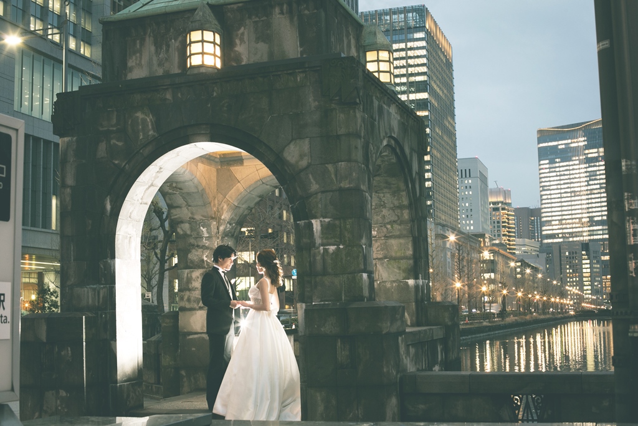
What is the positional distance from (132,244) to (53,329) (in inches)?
69.5

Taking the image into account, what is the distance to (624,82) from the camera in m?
6.02

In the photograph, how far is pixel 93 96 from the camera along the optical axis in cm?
1192

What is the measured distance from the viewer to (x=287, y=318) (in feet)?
154

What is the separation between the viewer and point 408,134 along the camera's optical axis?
43.6ft

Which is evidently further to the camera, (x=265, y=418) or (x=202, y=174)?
(x=202, y=174)

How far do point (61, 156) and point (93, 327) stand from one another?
2840 mm

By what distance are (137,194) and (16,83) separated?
38959mm

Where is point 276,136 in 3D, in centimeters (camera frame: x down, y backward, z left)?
(-109, -1085, 60)

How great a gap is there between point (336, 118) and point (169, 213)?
5.74 metres

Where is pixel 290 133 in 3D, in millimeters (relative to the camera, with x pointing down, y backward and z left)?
(-1135, -10781, 404)

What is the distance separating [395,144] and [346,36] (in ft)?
6.37

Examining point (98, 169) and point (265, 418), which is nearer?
point (265, 418)

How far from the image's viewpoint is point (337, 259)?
10375 mm

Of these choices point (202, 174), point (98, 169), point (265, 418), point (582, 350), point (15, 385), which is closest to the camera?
point (15, 385)

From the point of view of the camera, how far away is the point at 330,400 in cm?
995

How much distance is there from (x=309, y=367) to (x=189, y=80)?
4.60 metres

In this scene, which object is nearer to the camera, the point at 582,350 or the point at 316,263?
the point at 316,263

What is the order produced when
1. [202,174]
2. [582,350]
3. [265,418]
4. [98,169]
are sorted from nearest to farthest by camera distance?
[265,418] < [98,169] < [202,174] < [582,350]

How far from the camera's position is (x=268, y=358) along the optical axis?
400 inches

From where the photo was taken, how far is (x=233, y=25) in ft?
39.2

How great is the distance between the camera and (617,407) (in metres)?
5.82

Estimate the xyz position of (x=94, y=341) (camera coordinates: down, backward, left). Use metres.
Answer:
(1.90, -11.19, 3.32)
